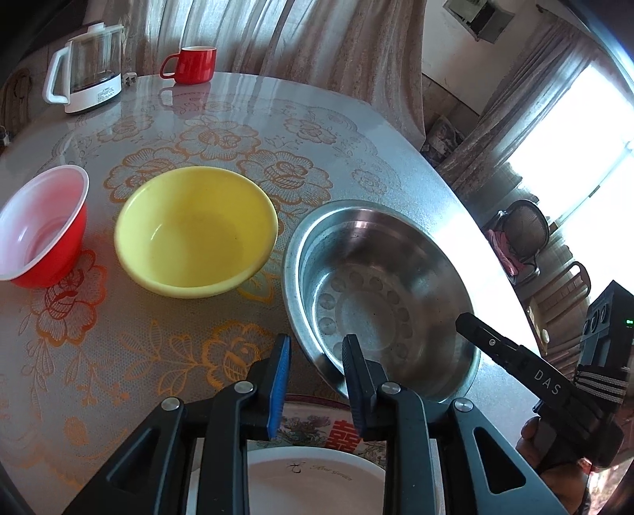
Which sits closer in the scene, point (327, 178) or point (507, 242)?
point (327, 178)

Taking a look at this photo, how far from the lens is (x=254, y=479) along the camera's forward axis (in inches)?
3.75

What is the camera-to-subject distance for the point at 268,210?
171 millimetres

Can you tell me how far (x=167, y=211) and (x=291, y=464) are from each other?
0.197 m

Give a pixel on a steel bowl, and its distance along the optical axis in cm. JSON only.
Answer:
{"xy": [377, 277], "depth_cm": 20.6}

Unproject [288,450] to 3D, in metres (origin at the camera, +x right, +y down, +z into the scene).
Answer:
(-0.013, 0.086, 0.098)

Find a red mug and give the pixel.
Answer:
(194, 65)

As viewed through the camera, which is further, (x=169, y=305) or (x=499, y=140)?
(x=499, y=140)

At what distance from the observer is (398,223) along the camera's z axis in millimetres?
195

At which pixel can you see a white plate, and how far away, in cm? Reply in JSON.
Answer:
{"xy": [317, 475], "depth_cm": 10.9}

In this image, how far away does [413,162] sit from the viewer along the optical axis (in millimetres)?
458

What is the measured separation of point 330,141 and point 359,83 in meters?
1.353

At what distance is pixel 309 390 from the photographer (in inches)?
6.17

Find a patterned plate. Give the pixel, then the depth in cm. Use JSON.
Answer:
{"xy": [317, 426], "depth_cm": 11.1}

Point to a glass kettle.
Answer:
(91, 67)

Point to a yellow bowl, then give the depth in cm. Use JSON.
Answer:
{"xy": [194, 230], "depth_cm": 18.3}

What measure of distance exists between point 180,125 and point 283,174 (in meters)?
0.183

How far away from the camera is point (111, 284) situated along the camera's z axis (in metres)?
0.136

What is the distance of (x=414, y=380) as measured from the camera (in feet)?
0.552

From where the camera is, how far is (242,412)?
6.6 cm

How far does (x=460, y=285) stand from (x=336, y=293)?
11.6cm

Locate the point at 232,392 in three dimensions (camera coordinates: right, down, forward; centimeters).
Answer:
(-2.7, 3.9, 7.1)

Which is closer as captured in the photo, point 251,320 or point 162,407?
point 162,407
